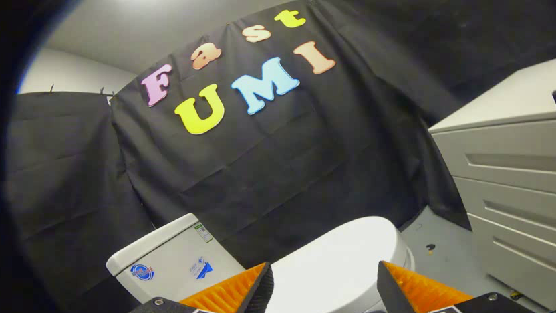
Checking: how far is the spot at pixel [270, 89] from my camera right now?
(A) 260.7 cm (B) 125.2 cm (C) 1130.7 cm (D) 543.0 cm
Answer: B
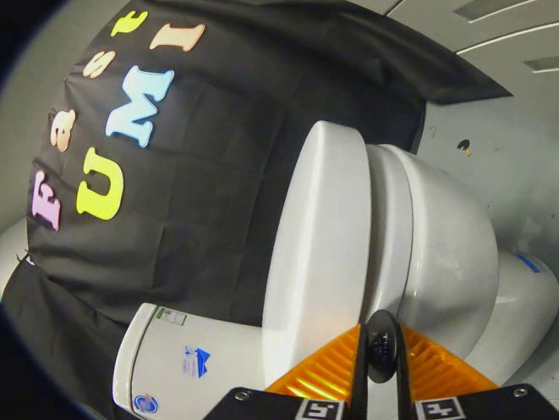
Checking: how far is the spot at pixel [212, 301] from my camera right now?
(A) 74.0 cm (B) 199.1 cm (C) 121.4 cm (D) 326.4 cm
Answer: C
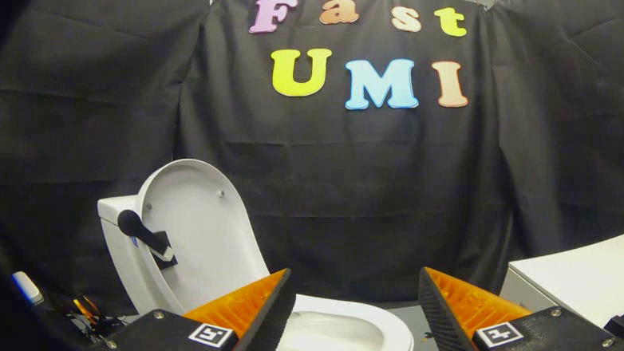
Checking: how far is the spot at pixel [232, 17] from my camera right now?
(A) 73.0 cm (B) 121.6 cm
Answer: B
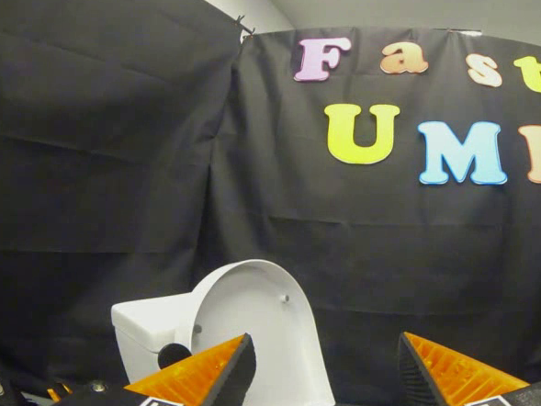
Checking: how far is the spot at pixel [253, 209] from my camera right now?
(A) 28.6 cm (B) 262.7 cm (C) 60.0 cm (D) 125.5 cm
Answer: D
